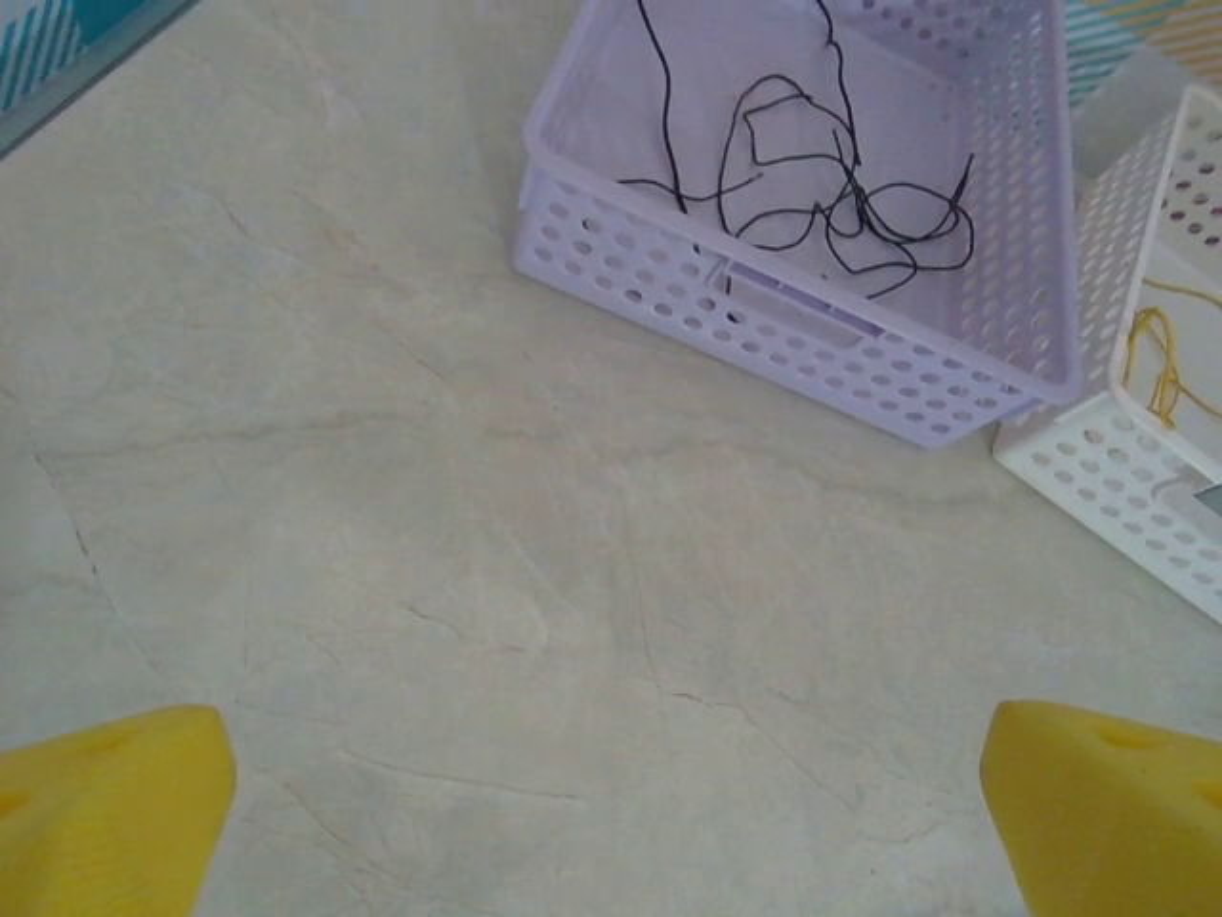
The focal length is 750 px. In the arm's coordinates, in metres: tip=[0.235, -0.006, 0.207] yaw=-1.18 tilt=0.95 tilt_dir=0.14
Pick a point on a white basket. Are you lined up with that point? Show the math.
White basket: pixel (1135, 478)
Spot straight below the gripper: (423, 798)
Error right in the picture: about 0.310 m
Error up in the picture: about 0.135 m
Picture right, in the arm's axes = (cos(yaw), sin(yaw)) = (cos(-1.18), sin(-1.18)) = (0.381, -0.925)
Picture up, in the arm's axes = (-sin(yaw), cos(yaw)) = (0.925, 0.381)
Move = error right * picture right + error up * picture up = 0.310 * (0.381, -0.925) + 0.135 * (0.925, 0.381) = (0.243, -0.235) m
Goal = tip + move = (0.235, -0.006) + (0.243, -0.235) = (0.478, -0.241) m
Length of the move = sqrt(0.243^2 + (-0.235)^2) = 0.338 m
Lined up (within 0.02 m)? 0.338 >= 0.02, so no
